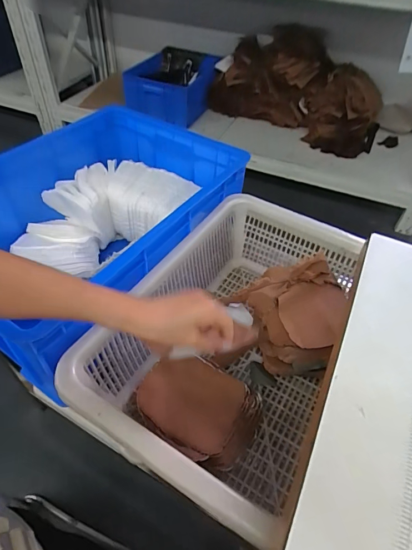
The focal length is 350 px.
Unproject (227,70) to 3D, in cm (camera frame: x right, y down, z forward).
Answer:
(13.6, -126.5, 215.7)

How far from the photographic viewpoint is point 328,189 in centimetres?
166.5

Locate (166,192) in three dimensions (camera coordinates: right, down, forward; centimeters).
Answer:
(-7.9, -16.5, 69.8)

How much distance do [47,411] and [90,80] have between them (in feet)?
6.844

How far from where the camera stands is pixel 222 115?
2.067m

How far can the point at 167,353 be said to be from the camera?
390 mm

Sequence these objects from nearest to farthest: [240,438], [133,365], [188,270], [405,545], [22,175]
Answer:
[405,545]
[240,438]
[133,365]
[188,270]
[22,175]

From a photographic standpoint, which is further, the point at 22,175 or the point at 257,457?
the point at 22,175

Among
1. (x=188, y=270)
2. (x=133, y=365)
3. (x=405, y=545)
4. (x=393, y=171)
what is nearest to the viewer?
(x=405, y=545)

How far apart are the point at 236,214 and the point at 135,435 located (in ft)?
1.430

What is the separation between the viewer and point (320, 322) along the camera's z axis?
505mm

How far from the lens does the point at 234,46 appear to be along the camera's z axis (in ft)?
7.122

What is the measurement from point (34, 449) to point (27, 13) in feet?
5.386

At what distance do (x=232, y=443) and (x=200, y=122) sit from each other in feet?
6.432

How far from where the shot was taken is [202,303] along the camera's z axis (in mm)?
368

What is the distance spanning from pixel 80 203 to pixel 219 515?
1.863ft

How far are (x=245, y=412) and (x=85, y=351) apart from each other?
233mm

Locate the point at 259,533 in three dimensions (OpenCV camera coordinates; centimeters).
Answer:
(4.9, 23.5, 31.7)

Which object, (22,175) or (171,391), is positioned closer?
(171,391)

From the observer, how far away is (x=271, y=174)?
167.2 cm

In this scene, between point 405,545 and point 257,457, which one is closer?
point 405,545

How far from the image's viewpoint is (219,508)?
328 mm

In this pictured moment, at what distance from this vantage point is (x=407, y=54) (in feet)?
4.159
